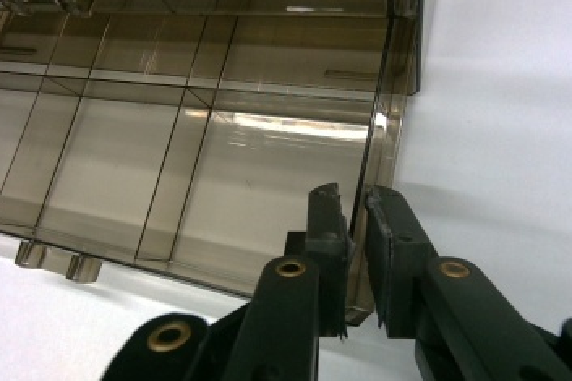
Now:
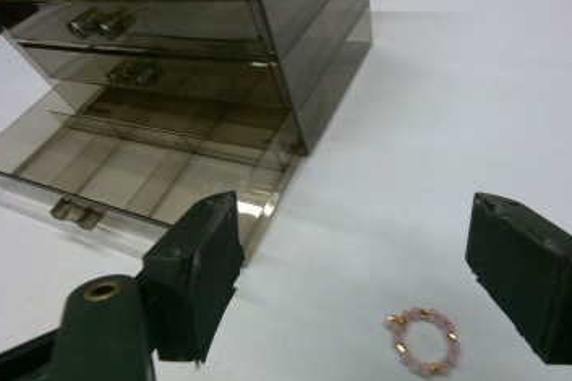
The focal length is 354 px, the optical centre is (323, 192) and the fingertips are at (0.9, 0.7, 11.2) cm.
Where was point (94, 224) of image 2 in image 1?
[98, 273]
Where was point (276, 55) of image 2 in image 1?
out of view
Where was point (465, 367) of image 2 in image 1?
out of view
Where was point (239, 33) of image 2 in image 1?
out of view
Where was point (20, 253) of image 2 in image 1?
out of view
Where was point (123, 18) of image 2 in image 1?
out of view
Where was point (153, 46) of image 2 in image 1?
out of view
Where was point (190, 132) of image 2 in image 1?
[194, 71]
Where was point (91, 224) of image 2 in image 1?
[91, 275]
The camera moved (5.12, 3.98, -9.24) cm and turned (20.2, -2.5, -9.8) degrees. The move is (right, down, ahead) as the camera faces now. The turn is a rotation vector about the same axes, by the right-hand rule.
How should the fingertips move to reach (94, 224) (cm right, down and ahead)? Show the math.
Same point in image 1: (98, 273)
Lens distortion: small
Corrected for the turn = (98, 273) rotated by (-20.2, 2.5, 9.8) degrees = (68, 371)
Shift in y = 371 - 224 = 147 px
Pixels from centre = 371 - 192 = 179 px
Depth = (focal length * move down - pixels from centre * move ahead) / shift = (354 * 3.98 - 179 * (-9.24)) / 147 = (1408.92 - (-1653.96)) / 147 = 3062.88 / 147 = 20.8 cm
Right of the camera = (x - centre x) * depth / focal length = (94 - 323) * 20.8 / 354 = -13.5 cm
Down from the camera = (y - centre y) * depth / focal length = (224 - 192) * 20.8 / 354 = 1.9 cm
Offset = (right, down, depth) - fingertips = (-13.5, 1.9, 20.8) - (0.9, 0.7, 11.2) = (-14.4, 1.2, 9.6) cm
Is that point where the fingertips would close? no
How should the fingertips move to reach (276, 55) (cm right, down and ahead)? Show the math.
Same point in image 1: out of view, so can't triangulate
Estimated depth: about 17.0 cm
Right of the camera = (x - centre x) * depth / focal length = (276 - 323) * 17.0 / 354 = -2.3 cm
Down from the camera = (y - centre y) * depth / focal length = (55 - 192) * 17.0 / 354 = -6.6 cm
Offset = (right, down, depth) - fingertips = (-2.3, -6.6, 17.0) - (0.9, 0.7, 11.2) = (-3.2, -7.3, 5.8) cm
Is that point where the fingertips would close? no
